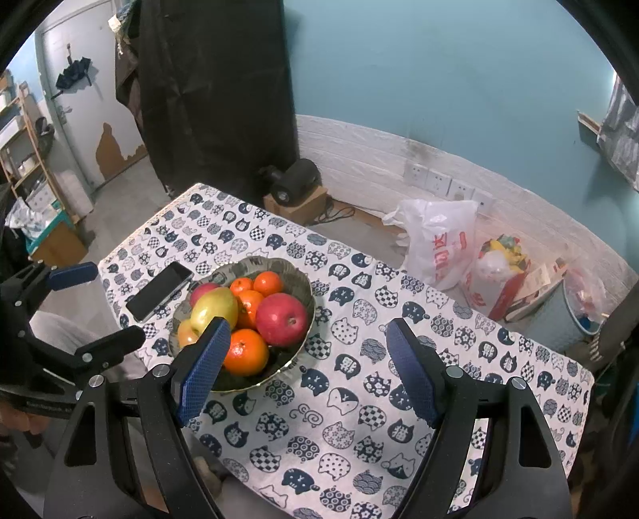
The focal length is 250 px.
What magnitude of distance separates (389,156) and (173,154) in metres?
0.790

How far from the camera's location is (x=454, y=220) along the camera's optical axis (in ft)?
2.217

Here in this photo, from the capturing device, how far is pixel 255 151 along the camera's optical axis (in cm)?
87.3

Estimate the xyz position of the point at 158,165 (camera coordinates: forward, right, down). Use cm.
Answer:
(81.8, -61.1, -37.8)

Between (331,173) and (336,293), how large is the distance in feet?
2.539

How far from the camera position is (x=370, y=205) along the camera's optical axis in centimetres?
101.2

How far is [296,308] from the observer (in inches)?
12.43

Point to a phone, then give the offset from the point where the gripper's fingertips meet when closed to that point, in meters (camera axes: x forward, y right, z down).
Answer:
(159, 290), offset (0.315, -0.312, 0.030)

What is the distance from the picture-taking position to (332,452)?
251mm

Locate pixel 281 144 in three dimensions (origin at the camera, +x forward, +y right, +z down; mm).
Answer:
(964, -114, -484)

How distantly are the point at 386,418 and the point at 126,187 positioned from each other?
2385 millimetres

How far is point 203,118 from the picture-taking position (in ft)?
2.076

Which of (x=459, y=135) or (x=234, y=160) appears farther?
(x=234, y=160)

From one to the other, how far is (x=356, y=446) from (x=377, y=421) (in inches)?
1.85

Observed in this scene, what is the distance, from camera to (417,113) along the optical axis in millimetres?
626

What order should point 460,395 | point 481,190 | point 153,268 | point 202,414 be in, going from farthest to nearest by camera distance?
point 481,190, point 153,268, point 202,414, point 460,395

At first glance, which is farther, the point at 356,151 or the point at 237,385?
the point at 356,151

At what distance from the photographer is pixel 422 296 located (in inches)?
14.92
